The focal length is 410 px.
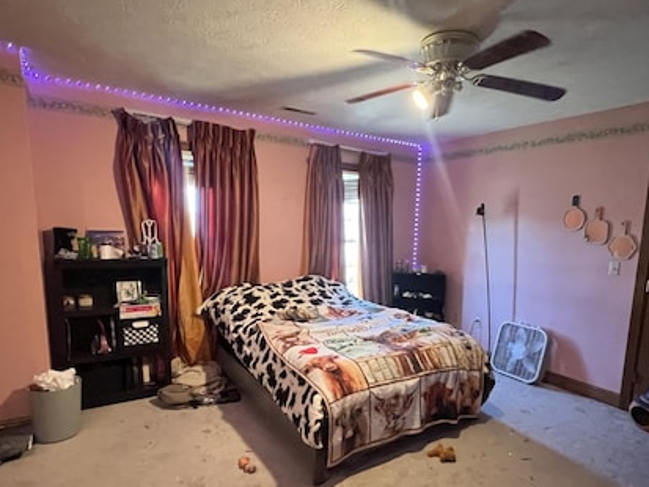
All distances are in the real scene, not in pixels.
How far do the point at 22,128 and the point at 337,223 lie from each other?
2710 mm

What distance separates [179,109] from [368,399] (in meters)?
2.98

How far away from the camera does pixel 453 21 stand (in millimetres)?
2103

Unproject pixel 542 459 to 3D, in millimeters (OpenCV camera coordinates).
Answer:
(1413, 1394, 2422)

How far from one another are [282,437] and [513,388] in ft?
7.35

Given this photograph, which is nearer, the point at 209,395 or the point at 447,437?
the point at 447,437

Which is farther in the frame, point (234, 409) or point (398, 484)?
point (234, 409)

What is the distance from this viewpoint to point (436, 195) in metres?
5.08

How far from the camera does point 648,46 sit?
87.8 inches

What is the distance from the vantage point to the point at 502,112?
3.62 metres

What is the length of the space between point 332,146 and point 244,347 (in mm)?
2387

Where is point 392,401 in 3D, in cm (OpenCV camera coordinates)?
(42, 98, 243)

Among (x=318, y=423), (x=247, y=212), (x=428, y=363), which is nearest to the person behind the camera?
(x=318, y=423)

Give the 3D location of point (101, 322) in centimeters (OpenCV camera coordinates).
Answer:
(-174, 65, 337)

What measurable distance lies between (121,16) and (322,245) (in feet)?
8.78

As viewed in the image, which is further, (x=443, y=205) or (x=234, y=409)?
(x=443, y=205)

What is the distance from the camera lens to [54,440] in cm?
271

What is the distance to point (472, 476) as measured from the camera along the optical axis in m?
2.26

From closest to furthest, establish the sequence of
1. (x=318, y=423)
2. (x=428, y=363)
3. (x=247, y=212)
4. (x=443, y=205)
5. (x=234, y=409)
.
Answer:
(x=318, y=423), (x=428, y=363), (x=234, y=409), (x=247, y=212), (x=443, y=205)

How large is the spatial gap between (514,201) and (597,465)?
2.54m

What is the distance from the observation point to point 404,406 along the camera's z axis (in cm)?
249

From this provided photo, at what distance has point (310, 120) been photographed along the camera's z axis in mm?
4256

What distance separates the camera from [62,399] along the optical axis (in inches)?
108
